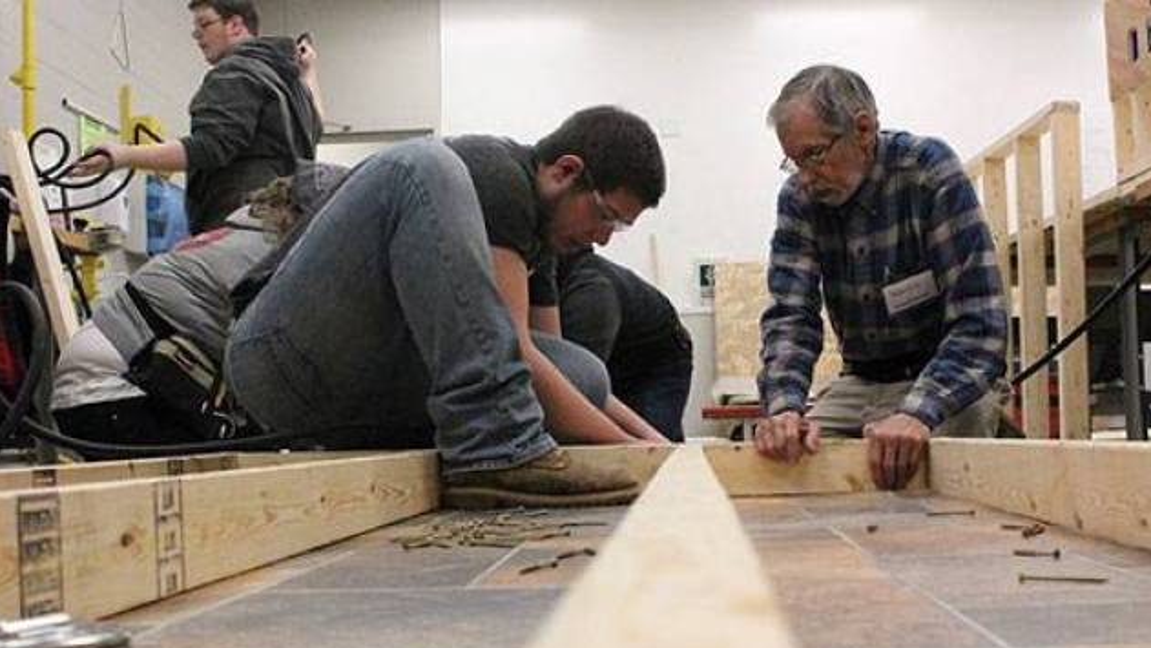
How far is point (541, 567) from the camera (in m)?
1.364
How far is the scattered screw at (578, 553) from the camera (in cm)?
146.2
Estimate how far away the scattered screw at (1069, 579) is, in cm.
122.2
